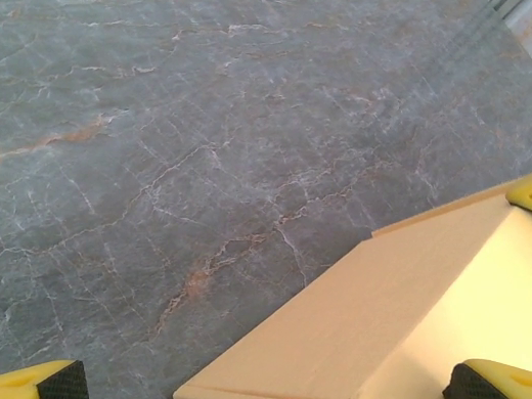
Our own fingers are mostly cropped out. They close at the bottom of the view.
Could you tell me the side and height adjustment to line the gripper up with the paper box at column 330, row 389?
Right by 1.5 centimeters / down by 0.5 centimeters
Camera distance of the paper box at column 330, row 389?
9.8 centimeters
